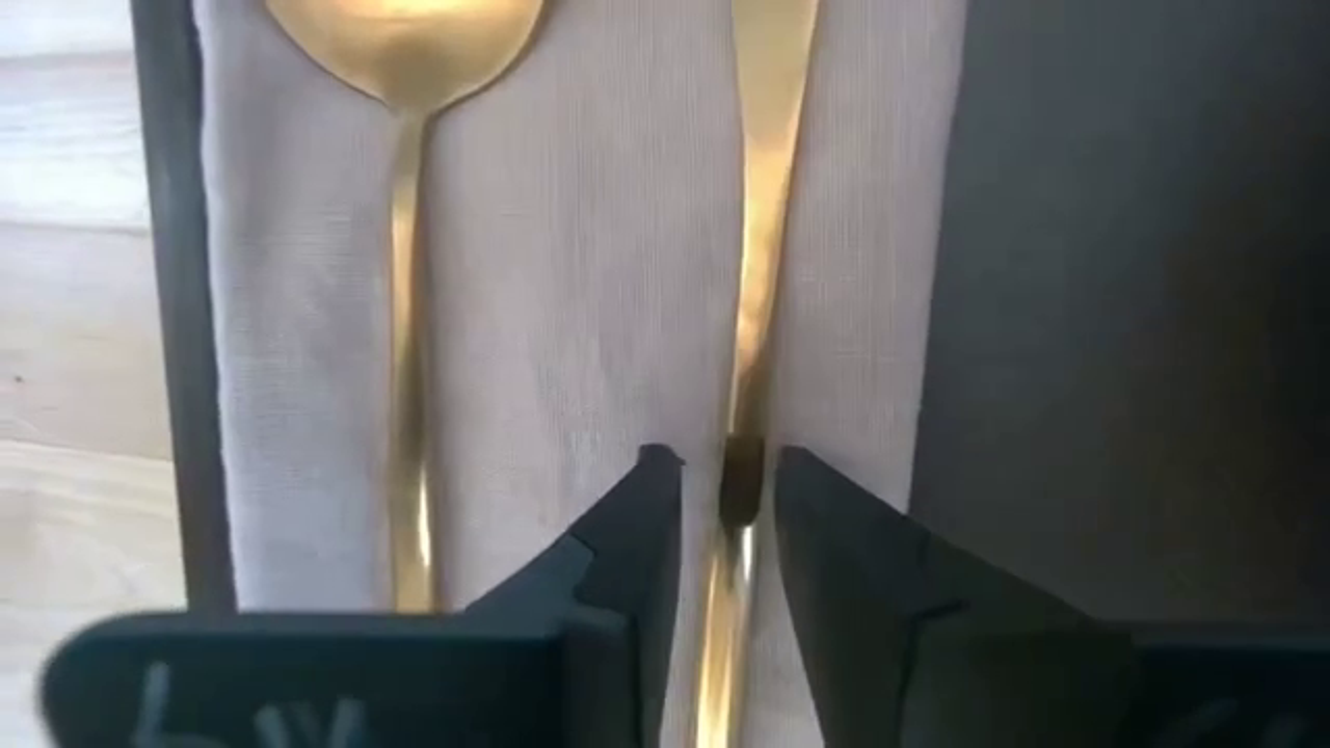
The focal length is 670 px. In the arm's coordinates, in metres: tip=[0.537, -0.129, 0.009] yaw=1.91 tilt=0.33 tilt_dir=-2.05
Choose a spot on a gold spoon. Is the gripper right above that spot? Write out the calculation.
Gold spoon: pixel (418, 52)
Going straight down, the gripper lands at: (729, 477)
Error right in the picture ≈ -0.053 m
Error up in the picture ≈ 0.071 m
Picture right, in the arm's axes = (cos(yaw), sin(yaw)) = (cos(1.91), sin(1.91)) = (-0.333, 0.943)
Picture up, in the arm's axes = (-sin(yaw), cos(yaw)) = (-0.943, -0.333)
Move = error right * picture right + error up * picture up = -0.053 * (-0.333, 0.943) + 0.071 * (-0.943, -0.333) = (-0.049, -0.074) m
New position = tip + move = (0.537, -0.129) + (-0.049, -0.074) = (0.488, -0.203) m
Length of the move = sqrt((-0.049)^2 + (-0.074)^2) = 0.089 m
Lined up (within 0.02 m)? 0.089 >= 0.02, so no
